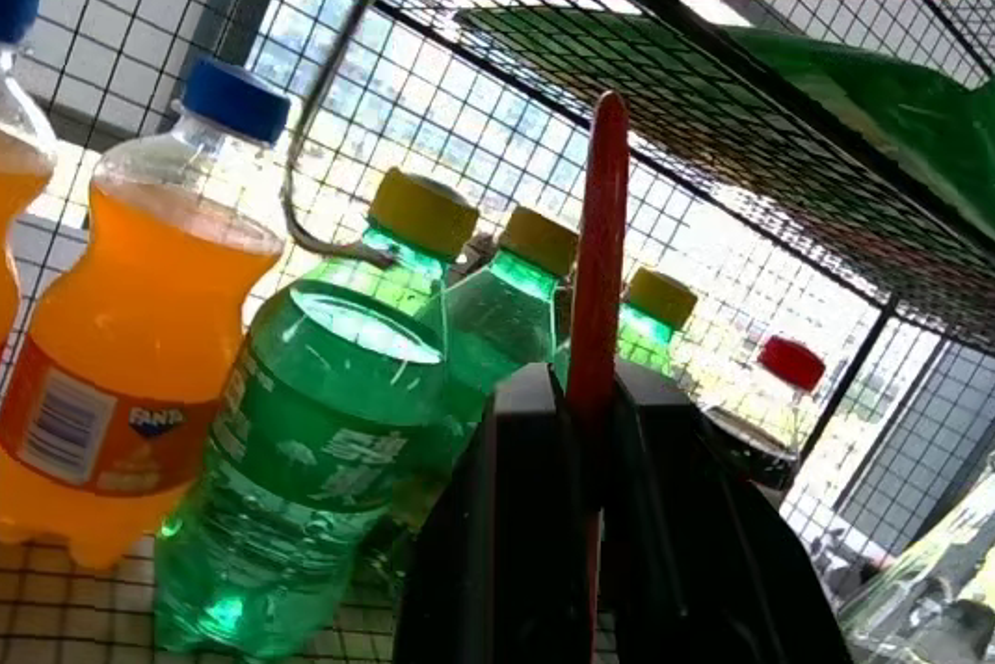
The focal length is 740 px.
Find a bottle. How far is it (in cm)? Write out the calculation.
Pixel: (132, 341)
Edges: (62, 536), (237, 67)
Span in the image = √((237 - 62)² + (536 - 67)²) = 501 px
Real span ≈ 15.4 cm
Distance from the camera = focal length × real span / span in the image = 740 × 15.4 / 501 = 22.7 cm
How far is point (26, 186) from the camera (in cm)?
19.9
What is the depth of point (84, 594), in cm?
22.4
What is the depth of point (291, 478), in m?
0.20
